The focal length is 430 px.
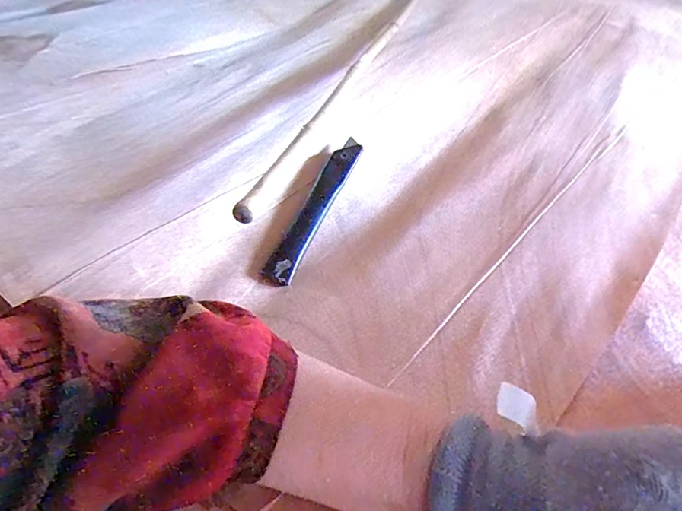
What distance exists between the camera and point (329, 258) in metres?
0.35

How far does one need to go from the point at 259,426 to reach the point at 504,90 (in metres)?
0.48

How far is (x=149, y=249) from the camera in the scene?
1.038 feet

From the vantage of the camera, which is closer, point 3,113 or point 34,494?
point 34,494

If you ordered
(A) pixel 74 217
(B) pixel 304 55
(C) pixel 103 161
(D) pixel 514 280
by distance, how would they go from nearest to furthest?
(D) pixel 514 280 < (A) pixel 74 217 < (C) pixel 103 161 < (B) pixel 304 55

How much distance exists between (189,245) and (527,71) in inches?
18.39

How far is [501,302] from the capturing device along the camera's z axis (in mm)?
286

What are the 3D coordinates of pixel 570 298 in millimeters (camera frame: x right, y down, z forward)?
(150, 28, 282)

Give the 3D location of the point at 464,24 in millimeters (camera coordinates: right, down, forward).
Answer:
(178, -332, 621)

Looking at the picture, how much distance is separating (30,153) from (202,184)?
149 mm

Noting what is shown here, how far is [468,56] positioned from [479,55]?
1.9 centimetres

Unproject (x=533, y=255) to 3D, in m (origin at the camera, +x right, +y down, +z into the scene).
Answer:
(0.140, 0.000, 0.314)

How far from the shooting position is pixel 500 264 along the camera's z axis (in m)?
0.31

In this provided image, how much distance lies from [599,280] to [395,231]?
0.15m

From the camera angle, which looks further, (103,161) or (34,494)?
(103,161)

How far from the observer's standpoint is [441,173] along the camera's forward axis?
40.8 cm

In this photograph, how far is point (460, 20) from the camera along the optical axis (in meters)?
0.63

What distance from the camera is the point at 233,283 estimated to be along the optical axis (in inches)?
13.00

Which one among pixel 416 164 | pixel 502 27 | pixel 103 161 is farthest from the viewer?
pixel 502 27

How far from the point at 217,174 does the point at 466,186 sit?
0.717ft

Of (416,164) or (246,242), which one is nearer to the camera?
(246,242)

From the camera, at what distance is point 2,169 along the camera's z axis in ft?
1.14

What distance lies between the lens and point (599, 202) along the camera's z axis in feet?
1.15
